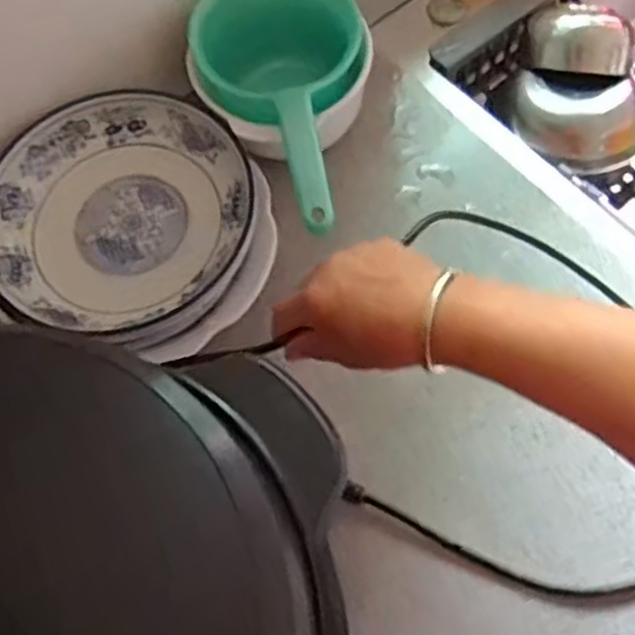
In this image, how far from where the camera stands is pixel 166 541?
1.126 feet

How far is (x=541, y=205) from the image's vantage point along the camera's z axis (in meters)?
0.645

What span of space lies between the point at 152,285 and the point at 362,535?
23.0 centimetres

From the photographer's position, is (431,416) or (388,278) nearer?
(388,278)

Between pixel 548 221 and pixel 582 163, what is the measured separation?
0.107 m

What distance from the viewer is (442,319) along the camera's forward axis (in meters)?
0.430

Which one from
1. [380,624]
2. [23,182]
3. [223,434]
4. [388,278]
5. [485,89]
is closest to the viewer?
[223,434]

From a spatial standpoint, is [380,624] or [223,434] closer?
[223,434]

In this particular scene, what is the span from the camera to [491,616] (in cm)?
54.0

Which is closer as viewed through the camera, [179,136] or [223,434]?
[223,434]

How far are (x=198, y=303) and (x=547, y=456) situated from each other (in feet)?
0.886

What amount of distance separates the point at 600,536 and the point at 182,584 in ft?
1.072

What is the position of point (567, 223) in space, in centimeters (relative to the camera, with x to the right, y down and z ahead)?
(20.3, -7.7, 63.2)

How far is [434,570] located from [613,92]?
1.445ft

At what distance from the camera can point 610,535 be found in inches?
21.75

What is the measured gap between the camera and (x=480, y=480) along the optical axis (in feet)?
1.877

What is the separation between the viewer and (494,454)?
577 millimetres

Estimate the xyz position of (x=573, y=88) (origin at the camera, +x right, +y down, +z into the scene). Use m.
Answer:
(0.239, -0.214, 0.708)

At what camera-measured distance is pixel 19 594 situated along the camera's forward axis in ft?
1.053

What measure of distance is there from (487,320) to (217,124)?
294mm

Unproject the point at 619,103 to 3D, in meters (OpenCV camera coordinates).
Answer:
(0.273, -0.193, 0.684)

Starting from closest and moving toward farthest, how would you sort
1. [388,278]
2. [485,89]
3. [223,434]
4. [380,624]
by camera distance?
[223,434] < [388,278] < [380,624] < [485,89]

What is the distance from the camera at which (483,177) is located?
0.664 m
